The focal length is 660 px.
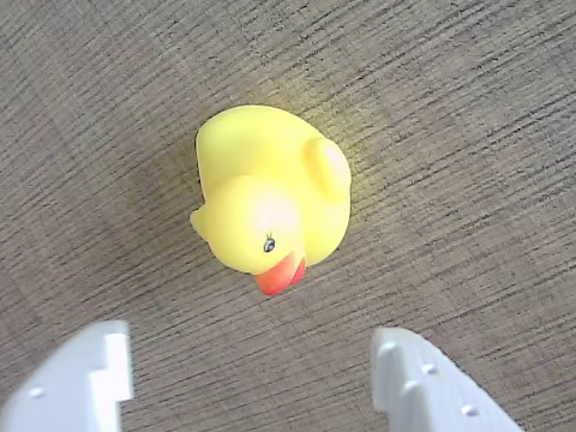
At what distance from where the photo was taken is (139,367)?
20.1cm

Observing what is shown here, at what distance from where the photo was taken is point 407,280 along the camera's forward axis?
0.510ft

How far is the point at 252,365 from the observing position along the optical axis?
18.5 cm

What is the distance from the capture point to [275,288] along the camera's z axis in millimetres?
136

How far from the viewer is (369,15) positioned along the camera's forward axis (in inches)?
5.10

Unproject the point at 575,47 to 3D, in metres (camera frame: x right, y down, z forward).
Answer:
(0.057, -0.034, 0.117)

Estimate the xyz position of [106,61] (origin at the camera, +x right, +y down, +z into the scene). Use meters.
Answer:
(-0.046, -0.038, 0.156)

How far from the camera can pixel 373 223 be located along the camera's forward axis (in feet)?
0.497

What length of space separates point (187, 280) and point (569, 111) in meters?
0.108

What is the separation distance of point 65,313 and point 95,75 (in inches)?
3.30

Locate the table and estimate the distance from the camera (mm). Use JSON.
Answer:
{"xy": [510, 65], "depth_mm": 125}

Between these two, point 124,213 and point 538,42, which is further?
point 124,213

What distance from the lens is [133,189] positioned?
17.0cm

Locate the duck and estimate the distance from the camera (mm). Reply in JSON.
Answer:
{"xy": [269, 201], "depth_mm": 132}

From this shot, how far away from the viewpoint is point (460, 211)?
0.468 ft

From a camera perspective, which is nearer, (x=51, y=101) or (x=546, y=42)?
(x=546, y=42)

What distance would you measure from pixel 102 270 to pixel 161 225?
0.095 ft

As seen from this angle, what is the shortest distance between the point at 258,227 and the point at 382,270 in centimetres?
4.0
